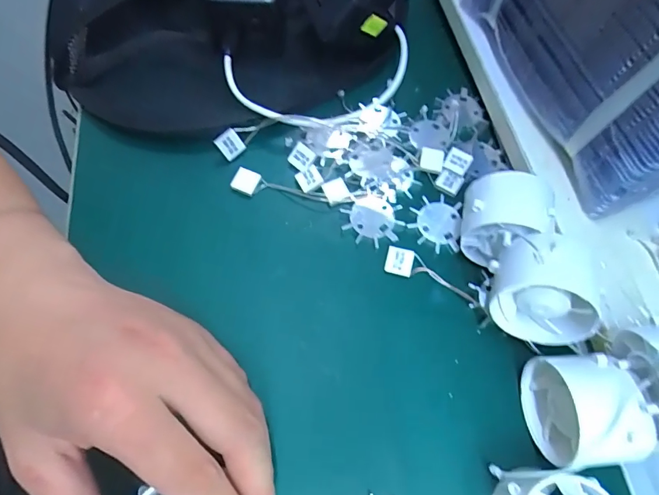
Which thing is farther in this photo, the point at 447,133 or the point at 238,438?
the point at 447,133

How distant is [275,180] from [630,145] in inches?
8.01

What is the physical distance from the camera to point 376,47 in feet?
1.028

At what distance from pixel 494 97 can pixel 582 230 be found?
10.8 cm

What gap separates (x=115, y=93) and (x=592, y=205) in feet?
1.070

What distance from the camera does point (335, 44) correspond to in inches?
11.95

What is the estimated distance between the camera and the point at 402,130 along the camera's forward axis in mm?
302

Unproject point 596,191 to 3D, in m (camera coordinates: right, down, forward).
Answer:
(0.156, -0.033, 0.246)

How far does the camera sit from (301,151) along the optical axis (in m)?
0.284

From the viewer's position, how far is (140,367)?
0.169 m

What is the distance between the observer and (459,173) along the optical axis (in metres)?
0.287

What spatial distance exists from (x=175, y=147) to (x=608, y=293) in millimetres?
283

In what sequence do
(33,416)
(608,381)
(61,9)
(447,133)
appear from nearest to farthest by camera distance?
(33,416), (608,381), (447,133), (61,9)

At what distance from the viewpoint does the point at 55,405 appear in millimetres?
165

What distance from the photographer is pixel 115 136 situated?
0.291 metres

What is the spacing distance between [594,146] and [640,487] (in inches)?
7.16

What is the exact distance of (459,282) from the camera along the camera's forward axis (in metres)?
0.263

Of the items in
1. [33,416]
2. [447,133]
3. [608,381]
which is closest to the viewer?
[33,416]

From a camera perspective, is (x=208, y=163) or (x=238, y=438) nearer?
(x=238, y=438)

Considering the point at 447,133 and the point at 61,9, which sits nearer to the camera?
the point at 447,133

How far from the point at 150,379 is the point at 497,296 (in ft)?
0.558

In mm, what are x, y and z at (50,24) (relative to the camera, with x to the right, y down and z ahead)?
(-216, -173, 326)

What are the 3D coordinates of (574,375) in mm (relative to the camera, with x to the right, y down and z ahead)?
(117, 61, 202)
